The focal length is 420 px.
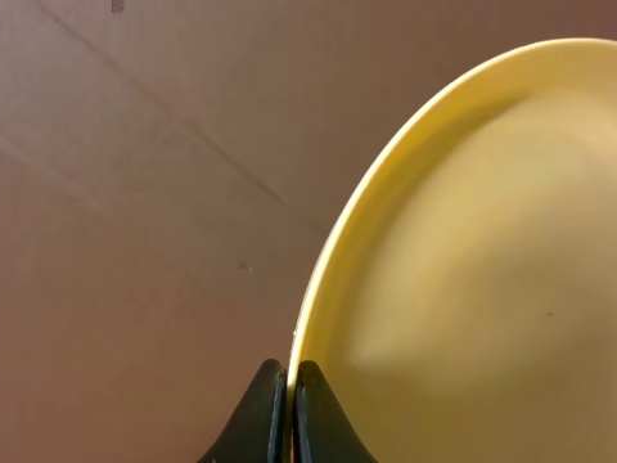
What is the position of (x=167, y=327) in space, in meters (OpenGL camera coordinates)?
(-0.204, -0.138, -0.593)

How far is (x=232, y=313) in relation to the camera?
59.8cm

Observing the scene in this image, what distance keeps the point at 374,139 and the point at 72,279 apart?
429 millimetres

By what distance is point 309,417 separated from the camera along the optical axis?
2.64 inches

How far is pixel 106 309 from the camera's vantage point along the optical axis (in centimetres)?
56.3

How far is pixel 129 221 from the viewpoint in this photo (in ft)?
1.67

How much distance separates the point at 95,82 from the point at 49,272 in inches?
10.01

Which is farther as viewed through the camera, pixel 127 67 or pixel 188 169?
pixel 188 169

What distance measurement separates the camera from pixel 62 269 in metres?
0.52

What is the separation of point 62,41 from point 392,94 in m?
0.36

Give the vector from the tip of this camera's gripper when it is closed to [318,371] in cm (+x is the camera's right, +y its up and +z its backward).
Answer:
(0.7, 0.5, 0.8)

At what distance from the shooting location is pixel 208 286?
570 millimetres

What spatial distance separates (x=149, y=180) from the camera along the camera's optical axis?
1.602 ft

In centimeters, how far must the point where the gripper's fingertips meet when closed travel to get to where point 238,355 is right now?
57.7

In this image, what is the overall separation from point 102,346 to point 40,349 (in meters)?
0.09

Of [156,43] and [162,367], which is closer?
[156,43]

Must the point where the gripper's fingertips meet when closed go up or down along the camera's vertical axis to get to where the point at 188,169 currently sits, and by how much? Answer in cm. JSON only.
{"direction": "up", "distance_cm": 10.8}

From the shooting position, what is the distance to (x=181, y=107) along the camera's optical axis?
0.46 meters

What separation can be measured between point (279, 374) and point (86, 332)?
59.4 cm

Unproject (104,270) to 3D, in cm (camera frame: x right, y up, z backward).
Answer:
(-26.7, -5.2, -53.4)

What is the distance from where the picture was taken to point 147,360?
2.025 feet

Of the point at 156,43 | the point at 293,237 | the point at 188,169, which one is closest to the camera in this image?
the point at 156,43

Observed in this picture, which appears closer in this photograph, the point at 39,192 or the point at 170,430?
the point at 39,192

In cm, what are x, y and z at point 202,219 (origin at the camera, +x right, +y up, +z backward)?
(-13.4, 1.5, -52.2)

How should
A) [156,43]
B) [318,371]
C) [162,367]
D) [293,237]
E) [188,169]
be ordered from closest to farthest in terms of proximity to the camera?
[318,371], [156,43], [188,169], [293,237], [162,367]

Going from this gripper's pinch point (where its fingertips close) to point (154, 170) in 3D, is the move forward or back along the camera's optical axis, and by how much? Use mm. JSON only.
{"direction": "forward", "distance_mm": 389}

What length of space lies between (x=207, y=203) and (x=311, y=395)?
0.46 metres
